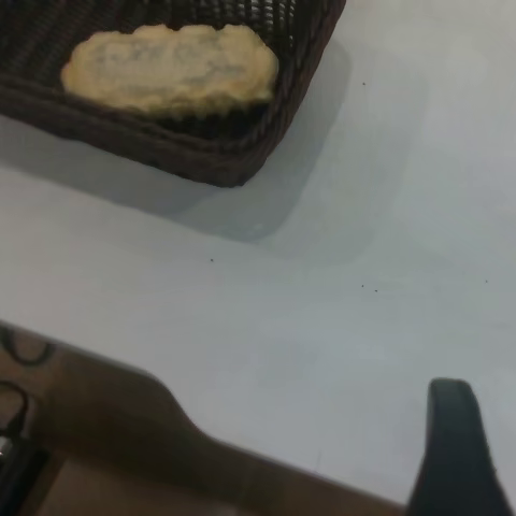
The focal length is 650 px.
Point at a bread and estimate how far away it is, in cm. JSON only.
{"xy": [199, 70], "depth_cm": 45.9}
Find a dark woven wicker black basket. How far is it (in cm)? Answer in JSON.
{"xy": [220, 151], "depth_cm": 38.2}
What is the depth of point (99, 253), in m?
0.461
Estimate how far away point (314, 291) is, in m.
0.457
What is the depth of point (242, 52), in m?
0.464
